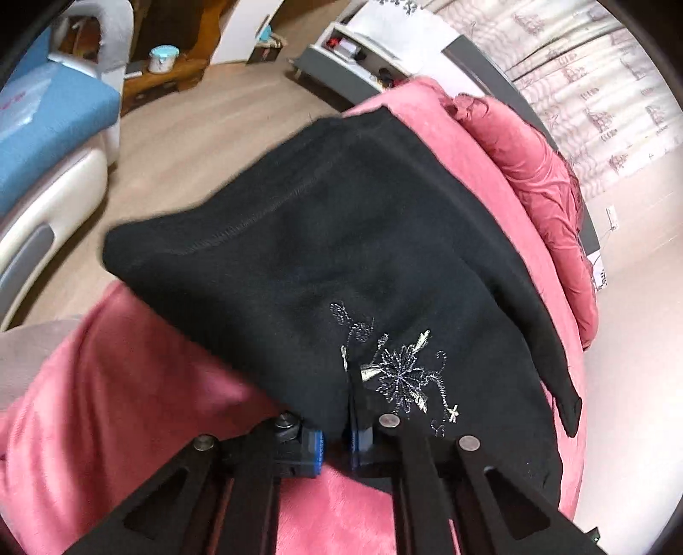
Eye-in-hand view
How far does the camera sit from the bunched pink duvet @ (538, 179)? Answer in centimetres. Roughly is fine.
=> ~73 cm
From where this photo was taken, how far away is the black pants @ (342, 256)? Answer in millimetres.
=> ~160 mm
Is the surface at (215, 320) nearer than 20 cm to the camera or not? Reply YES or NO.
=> YES
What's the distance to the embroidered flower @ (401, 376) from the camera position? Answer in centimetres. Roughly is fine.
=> ~15 cm
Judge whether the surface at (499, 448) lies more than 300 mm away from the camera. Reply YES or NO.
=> NO
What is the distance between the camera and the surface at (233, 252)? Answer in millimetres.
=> ~129 mm
